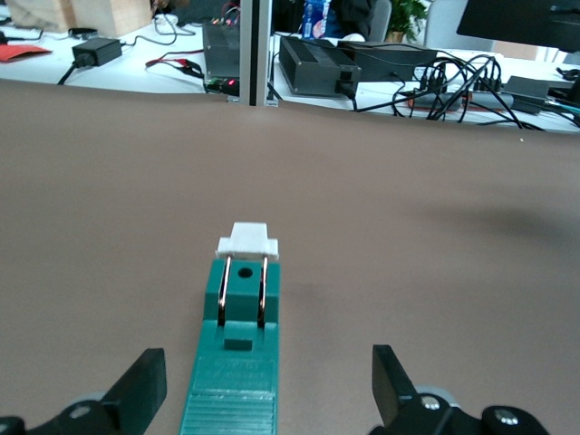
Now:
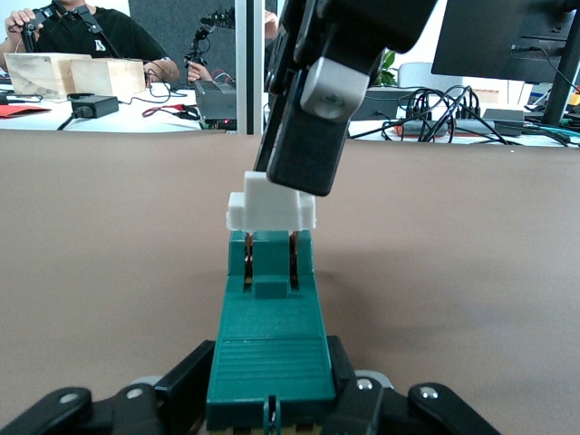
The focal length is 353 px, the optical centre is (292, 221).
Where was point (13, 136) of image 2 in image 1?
[13, 91]
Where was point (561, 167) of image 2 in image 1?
[566, 164]
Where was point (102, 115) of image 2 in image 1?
[104, 62]
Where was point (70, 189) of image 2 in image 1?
[70, 171]
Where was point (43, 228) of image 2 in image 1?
[44, 222]
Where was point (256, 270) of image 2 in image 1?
[228, 316]
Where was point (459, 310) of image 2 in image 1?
[414, 343]
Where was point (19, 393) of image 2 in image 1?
[27, 407]
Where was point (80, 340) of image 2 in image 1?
[77, 355]
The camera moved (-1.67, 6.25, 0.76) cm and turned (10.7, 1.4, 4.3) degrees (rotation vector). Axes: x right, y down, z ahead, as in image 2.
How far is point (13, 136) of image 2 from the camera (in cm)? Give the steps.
Match in image 1: (13, 91)
Lens distortion: small
With the camera's turn undone = (13, 91) rotated by (-10.7, -1.4, -4.3) degrees = (5, 181)
Disparity in y = 181 − 136 = 45 px
Pixels from centre = 181 − 221 = -40 px
Depth = (focal length × move down − pixels from centre × move ahead) ÷ disparity = (353 × 6.25 − (-40) × 0.76) ÷ 45 = (2206.25 − (-30.4)) ÷ 45 = 2236.65 ÷ 45 = 49.7 cm
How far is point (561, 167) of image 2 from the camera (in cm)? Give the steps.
Match in image 1: (566, 164)
Lens distortion: small
With the camera's turn undone = (566, 164) rotated by (-10.7, -1.4, -4.3) degrees = (545, 211)
Disparity in y = 211 − 167 = 44 px
Pixels from centre = 211 − 221 = -10 px
Depth = (focal length × move down − pixels from centre × move ahead) ÷ disparity = (353 × 6.25 − (-10) × 0.76) ÷ 44 = (2206.25 − (-7.6)) ÷ 44 = 2213.85 ÷ 44 = 50.3 cm
